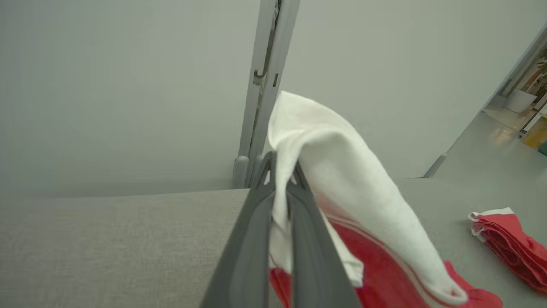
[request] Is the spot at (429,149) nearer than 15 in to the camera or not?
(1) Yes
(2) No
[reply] (2) No
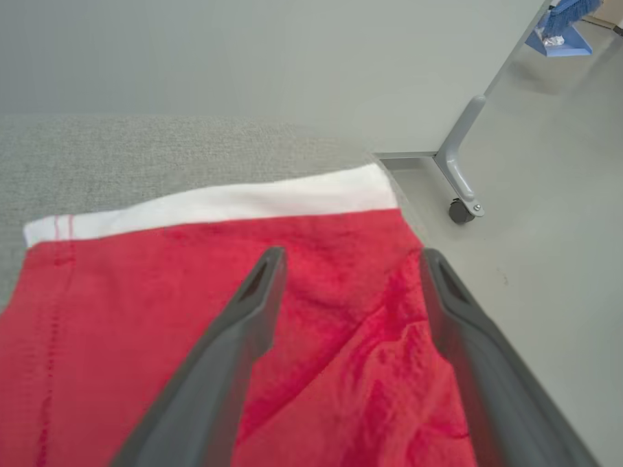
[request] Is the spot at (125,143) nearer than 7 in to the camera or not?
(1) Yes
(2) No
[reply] (2) No
